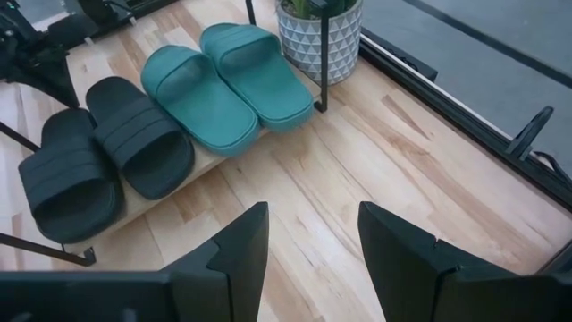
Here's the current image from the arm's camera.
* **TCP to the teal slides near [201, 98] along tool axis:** 13 inches
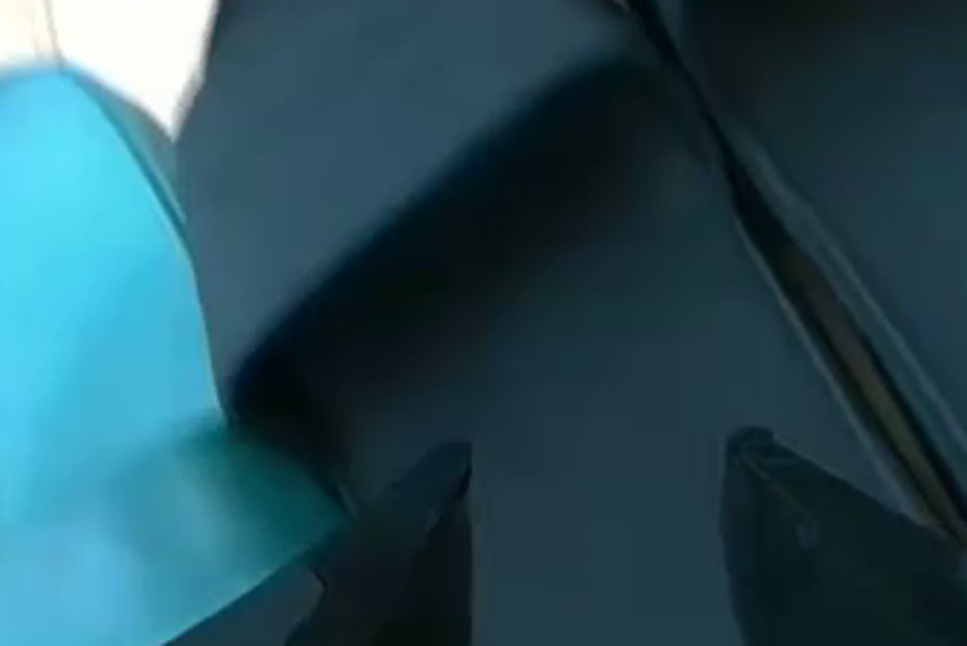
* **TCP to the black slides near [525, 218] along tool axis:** 2 inches
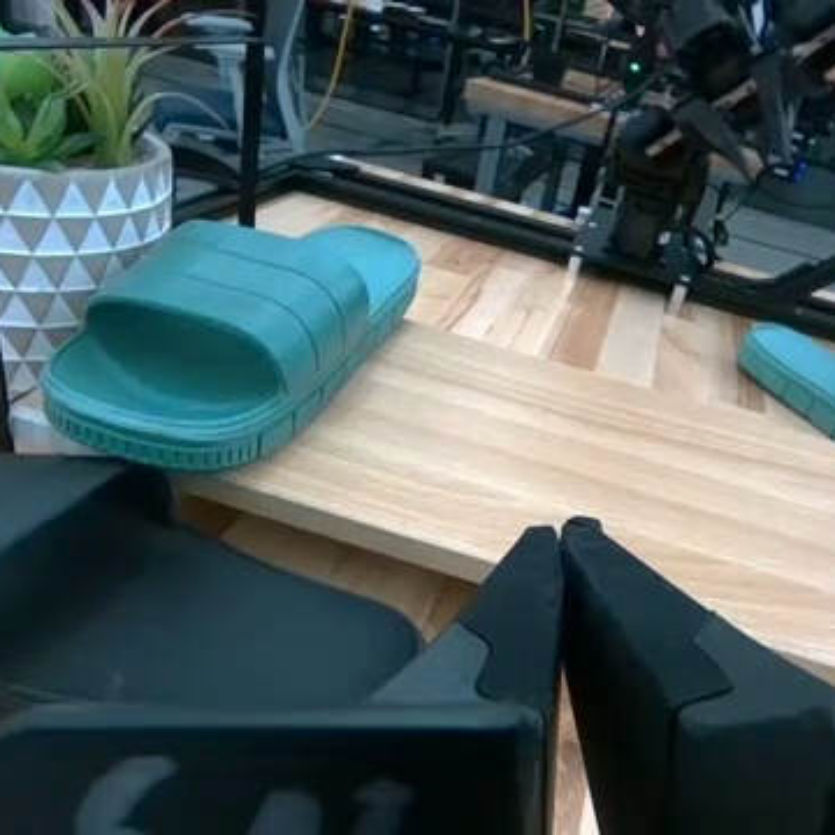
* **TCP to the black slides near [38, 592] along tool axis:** 4 inches
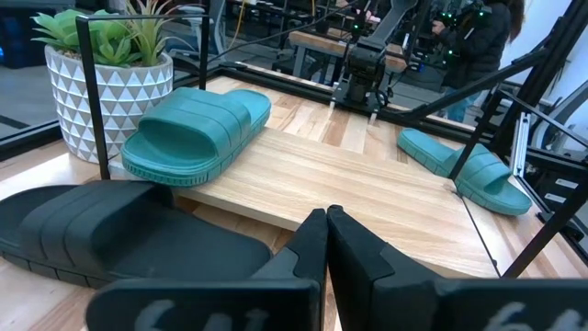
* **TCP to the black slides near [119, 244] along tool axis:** 4 inches
